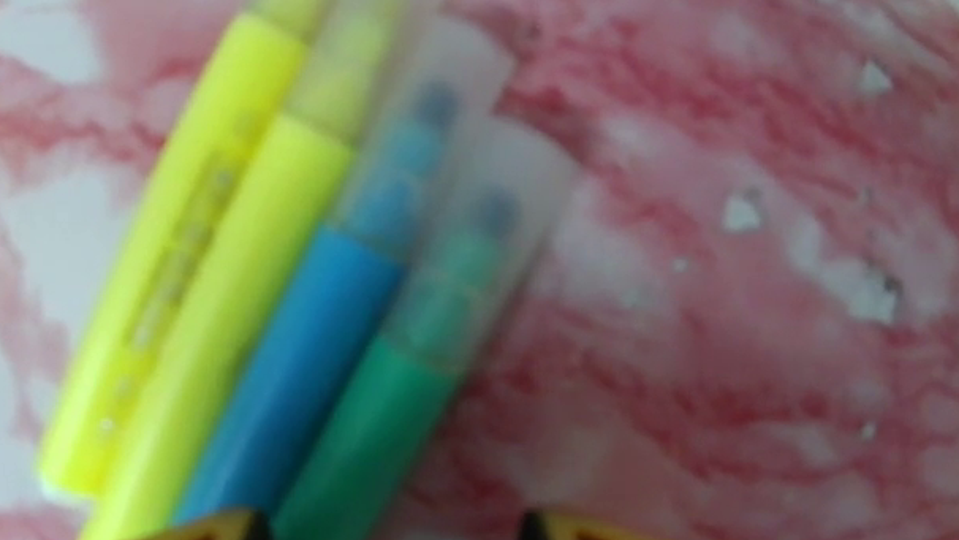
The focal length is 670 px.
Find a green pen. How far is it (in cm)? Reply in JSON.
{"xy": [507, 195], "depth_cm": 10.2}
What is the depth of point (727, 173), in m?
0.095
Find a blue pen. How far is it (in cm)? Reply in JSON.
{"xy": [348, 274], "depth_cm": 9.5}
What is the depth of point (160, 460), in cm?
10.1
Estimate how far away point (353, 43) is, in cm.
9.9
